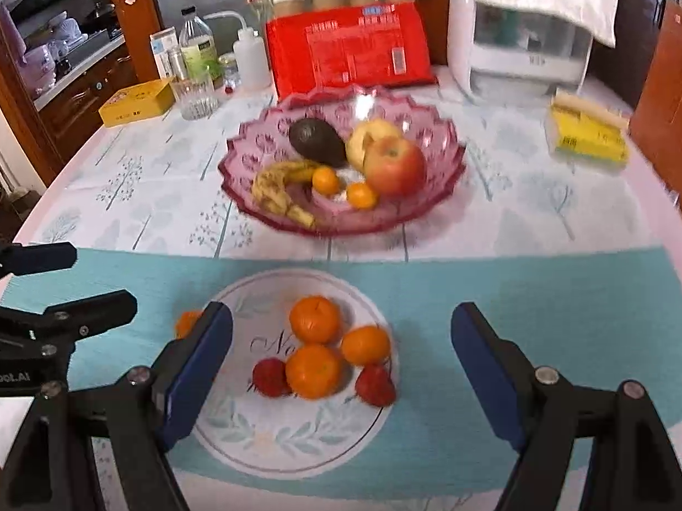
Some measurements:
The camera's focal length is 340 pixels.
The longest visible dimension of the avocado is 3 inches.
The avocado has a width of 2 inches.
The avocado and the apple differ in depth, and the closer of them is the apple.
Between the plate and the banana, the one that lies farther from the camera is the banana.
